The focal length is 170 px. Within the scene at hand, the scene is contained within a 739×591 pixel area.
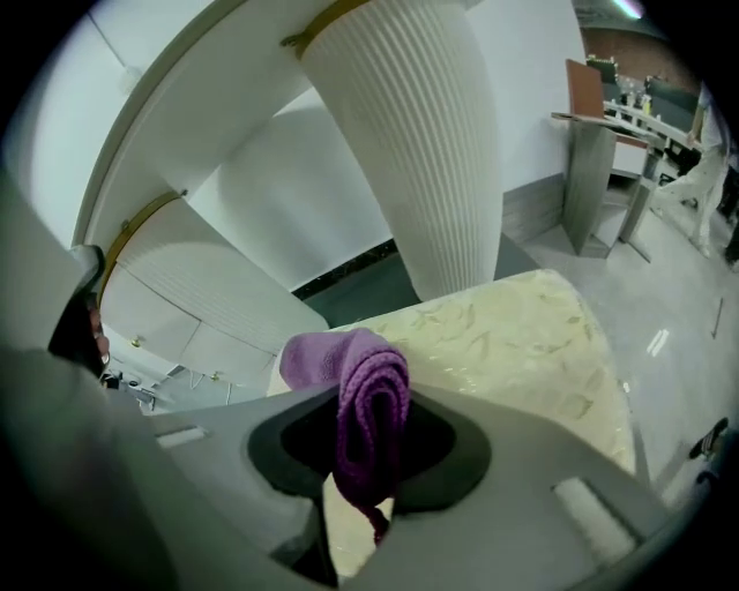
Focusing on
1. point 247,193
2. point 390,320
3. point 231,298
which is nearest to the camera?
point 390,320

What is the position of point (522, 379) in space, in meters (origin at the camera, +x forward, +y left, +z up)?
(0.081, -0.096, -0.053)

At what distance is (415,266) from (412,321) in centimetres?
32.2

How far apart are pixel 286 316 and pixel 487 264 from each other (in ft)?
1.942

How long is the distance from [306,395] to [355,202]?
689 millimetres

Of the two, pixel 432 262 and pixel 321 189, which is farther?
pixel 321 189

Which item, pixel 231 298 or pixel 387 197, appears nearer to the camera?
pixel 387 197

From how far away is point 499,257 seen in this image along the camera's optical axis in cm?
57.6

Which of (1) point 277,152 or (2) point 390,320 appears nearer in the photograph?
(2) point 390,320

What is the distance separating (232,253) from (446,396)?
0.553m

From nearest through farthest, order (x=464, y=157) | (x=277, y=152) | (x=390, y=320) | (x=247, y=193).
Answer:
(x=390, y=320) < (x=464, y=157) < (x=277, y=152) < (x=247, y=193)

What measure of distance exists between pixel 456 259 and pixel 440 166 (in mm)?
206

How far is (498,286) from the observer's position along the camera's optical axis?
12.6 cm

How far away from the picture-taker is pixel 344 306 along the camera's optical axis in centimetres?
79.7

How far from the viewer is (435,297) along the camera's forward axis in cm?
49.8

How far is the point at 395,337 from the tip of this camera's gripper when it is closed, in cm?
4.8

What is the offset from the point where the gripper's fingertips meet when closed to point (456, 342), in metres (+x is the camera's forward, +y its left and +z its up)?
(0.010, -0.070, 0.018)

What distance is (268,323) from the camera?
0.446m

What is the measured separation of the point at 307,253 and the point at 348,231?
8.33 inches

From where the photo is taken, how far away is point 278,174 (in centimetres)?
49.6

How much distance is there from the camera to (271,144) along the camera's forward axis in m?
0.417

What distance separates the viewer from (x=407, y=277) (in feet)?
2.392

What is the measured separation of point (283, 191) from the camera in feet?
1.772

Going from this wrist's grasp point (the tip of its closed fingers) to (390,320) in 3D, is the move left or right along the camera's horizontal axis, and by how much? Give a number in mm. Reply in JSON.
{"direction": "right", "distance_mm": 26}

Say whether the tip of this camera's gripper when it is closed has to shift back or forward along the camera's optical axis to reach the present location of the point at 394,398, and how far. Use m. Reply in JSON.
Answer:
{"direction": "back", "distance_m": 0.028}

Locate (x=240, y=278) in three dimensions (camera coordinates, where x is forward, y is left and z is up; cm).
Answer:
(39.2, 33.8, 4.0)

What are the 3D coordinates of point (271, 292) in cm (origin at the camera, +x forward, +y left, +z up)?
(49.2, 30.1, 0.5)
